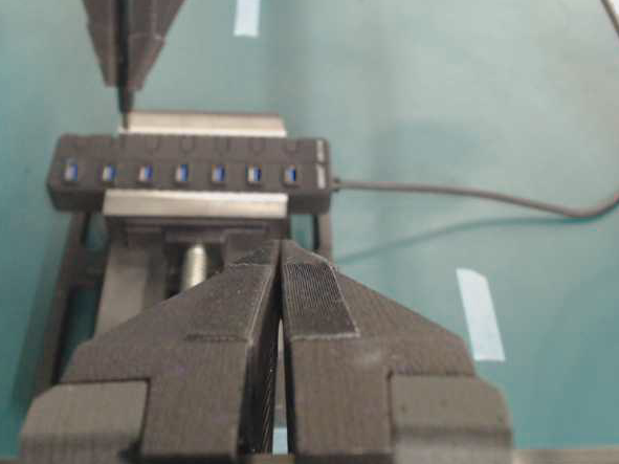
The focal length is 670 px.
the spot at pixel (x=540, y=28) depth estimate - 0.57 m
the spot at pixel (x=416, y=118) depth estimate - 0.49 m
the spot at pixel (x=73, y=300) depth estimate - 0.38 m
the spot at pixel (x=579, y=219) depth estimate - 0.45 m
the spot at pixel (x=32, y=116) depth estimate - 0.47 m
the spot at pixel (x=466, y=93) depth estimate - 0.52 m
